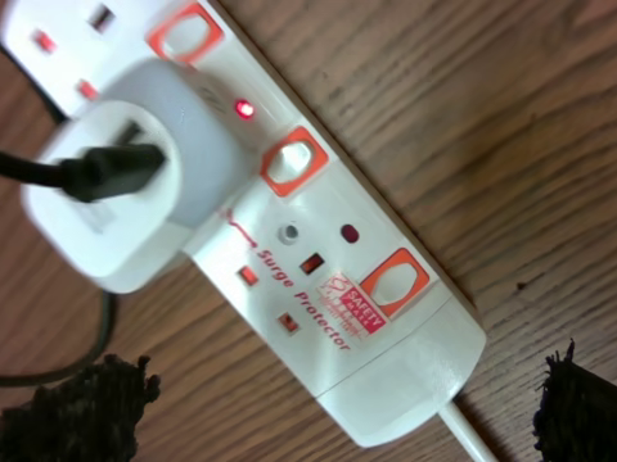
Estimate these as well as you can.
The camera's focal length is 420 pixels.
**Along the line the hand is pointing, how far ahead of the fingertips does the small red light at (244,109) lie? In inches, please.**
Around 2.8 inches

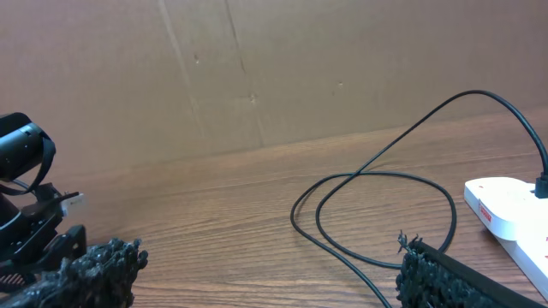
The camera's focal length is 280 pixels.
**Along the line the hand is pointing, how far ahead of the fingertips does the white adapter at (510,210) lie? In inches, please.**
Around 6.1 inches

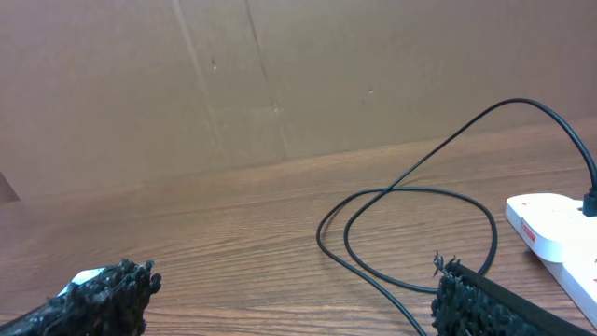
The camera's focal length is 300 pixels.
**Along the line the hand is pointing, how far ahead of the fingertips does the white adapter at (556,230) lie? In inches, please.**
Around 6.2 inches

